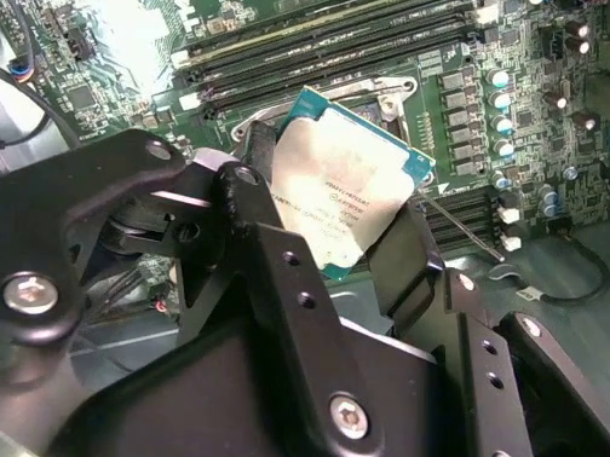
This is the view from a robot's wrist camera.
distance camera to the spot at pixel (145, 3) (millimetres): 229
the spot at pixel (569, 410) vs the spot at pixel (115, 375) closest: spot at pixel (569, 410)
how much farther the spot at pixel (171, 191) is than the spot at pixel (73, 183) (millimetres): 21
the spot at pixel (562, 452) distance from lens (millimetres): 96
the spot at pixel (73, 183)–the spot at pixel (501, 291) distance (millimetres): 261
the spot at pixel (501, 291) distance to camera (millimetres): 285
